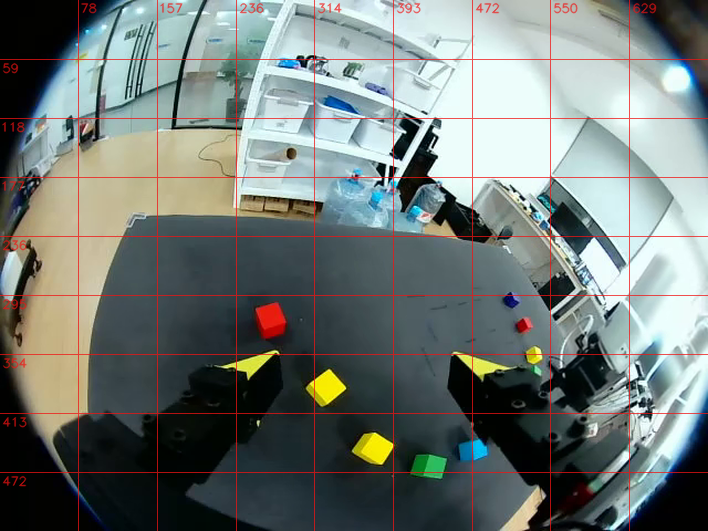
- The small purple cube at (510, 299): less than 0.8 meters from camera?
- yes
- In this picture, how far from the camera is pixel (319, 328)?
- 0.306 meters
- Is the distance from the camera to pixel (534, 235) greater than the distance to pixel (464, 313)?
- yes
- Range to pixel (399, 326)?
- 0.363 meters
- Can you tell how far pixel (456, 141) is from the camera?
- 2.129 meters
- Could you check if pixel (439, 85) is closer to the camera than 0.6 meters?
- no
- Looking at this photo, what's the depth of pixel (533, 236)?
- 2.511 meters
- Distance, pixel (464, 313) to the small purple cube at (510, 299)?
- 0.210 meters
